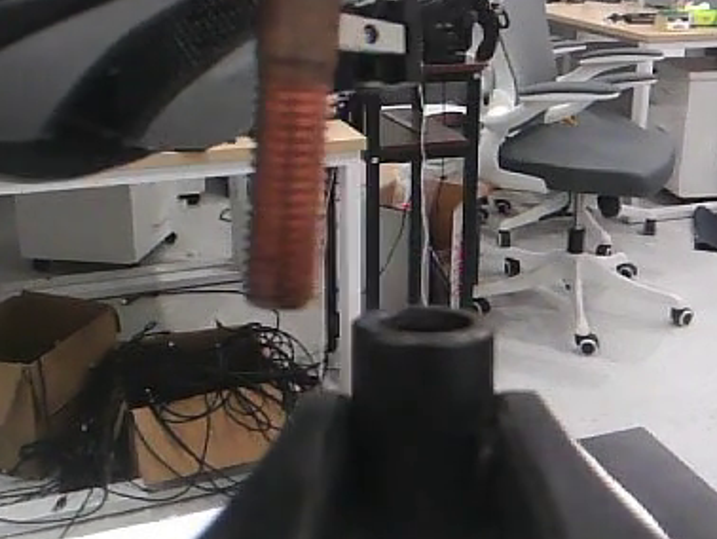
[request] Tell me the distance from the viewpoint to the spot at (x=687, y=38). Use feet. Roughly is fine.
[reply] 11 ft.
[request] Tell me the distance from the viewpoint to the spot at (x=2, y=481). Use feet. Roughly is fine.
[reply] 7 ft.
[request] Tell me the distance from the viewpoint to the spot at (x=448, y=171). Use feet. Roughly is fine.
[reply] 9 ft.
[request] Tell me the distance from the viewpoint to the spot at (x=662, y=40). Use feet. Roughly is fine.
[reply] 11 ft.
